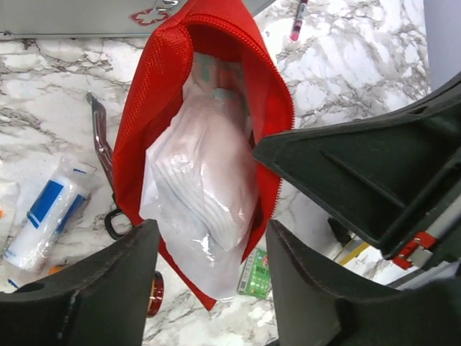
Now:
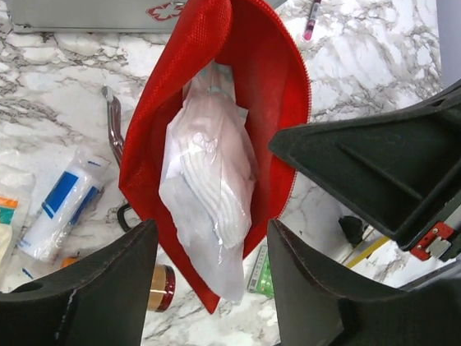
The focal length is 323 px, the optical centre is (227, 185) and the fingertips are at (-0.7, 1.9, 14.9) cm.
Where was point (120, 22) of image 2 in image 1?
[103, 28]
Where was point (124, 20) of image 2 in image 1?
[107, 25]
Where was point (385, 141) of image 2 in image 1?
[369, 148]
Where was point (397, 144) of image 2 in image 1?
[380, 151]
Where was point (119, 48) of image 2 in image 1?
[103, 54]
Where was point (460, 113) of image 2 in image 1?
[442, 120]
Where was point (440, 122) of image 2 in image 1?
[422, 130]
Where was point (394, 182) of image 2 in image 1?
[377, 189]
